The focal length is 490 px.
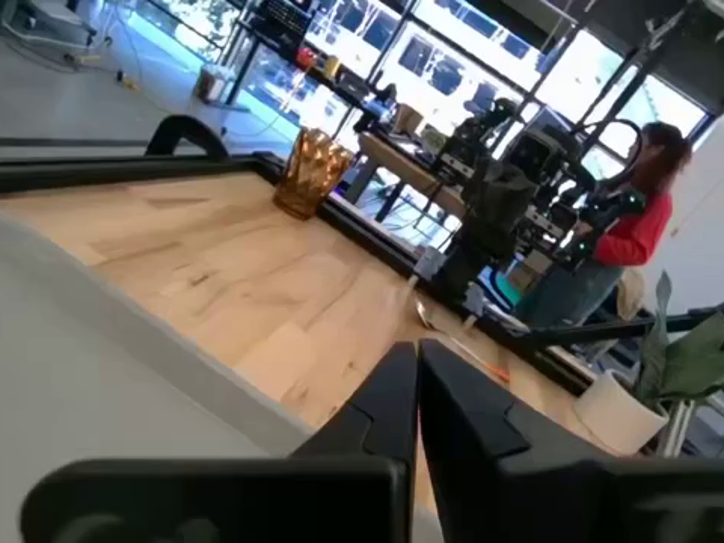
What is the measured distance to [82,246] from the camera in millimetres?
380

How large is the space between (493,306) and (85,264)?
59.4cm

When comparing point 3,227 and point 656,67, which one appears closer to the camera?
point 3,227

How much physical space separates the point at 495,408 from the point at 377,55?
4.057m

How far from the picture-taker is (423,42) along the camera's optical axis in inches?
144.91

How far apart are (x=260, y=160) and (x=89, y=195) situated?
1.175 ft

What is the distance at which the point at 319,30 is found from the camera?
3.834 m

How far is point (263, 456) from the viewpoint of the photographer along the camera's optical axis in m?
0.306

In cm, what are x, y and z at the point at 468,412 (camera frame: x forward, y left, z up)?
(7.0, -1.5, -2.0)

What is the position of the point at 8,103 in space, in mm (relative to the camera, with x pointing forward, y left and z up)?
(2451, 1766, 839)

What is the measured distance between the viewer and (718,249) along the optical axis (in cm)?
306.1

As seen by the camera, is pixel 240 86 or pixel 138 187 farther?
pixel 240 86

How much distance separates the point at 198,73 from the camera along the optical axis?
4.385 meters

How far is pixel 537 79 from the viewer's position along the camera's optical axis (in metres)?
3.530

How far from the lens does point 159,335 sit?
33.0 cm

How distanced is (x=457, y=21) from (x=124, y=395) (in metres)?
3.949

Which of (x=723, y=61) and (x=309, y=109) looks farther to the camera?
(x=309, y=109)

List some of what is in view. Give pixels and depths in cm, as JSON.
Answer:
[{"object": "cup", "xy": [309, 171], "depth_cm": 70.3}]
